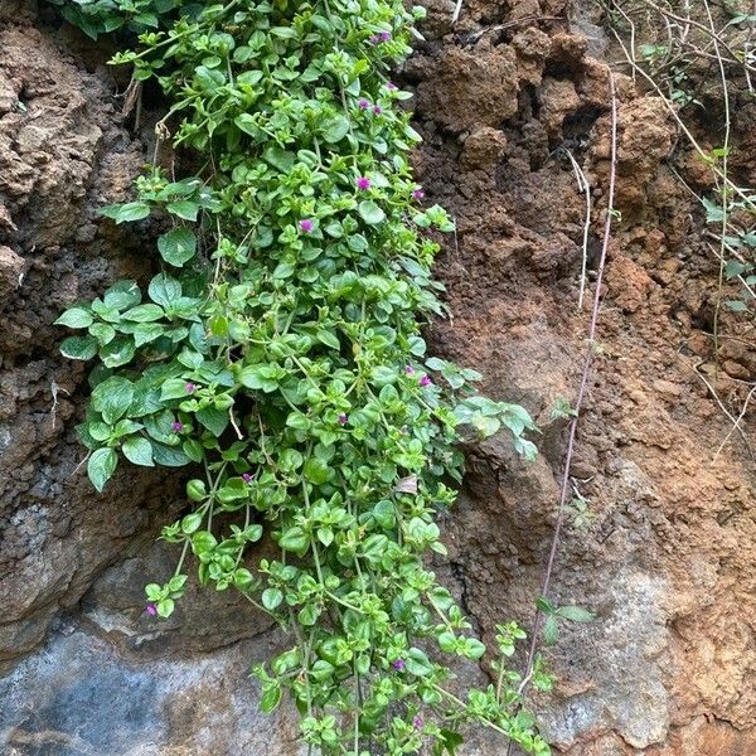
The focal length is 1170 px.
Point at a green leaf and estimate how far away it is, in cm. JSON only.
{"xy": [112, 398], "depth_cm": 116.4}
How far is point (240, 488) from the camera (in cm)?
115.1
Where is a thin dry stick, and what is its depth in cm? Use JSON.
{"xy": [586, 226], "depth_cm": 149.2}
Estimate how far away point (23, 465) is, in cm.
121.6
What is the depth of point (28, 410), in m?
1.216
